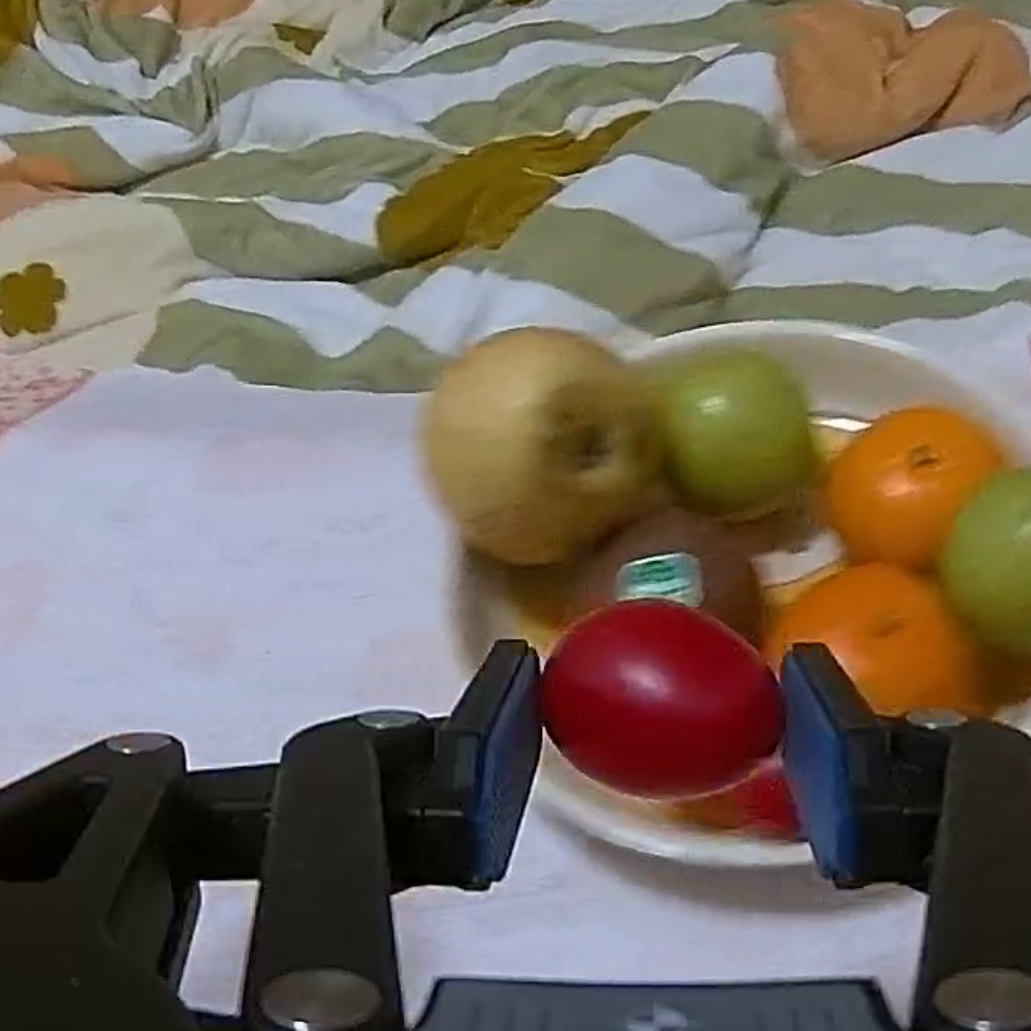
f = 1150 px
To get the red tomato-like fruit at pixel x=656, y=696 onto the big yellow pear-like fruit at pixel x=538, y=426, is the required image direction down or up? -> up
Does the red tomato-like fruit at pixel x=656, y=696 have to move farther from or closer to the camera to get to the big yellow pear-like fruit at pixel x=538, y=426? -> farther
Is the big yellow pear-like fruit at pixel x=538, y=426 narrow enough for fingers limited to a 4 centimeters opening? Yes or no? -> no
